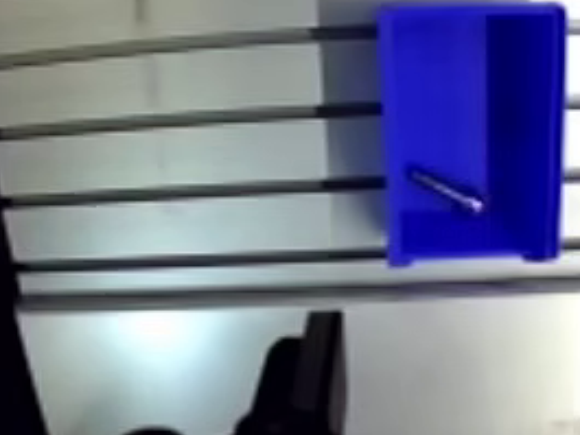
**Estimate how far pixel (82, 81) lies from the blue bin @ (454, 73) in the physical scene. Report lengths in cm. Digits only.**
24.3

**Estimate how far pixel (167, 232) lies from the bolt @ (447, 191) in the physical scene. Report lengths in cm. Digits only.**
19.1

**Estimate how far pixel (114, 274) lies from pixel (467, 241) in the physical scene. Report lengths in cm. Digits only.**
24.9

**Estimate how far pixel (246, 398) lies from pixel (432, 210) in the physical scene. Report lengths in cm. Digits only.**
19.5

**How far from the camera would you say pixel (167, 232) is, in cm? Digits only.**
57.4

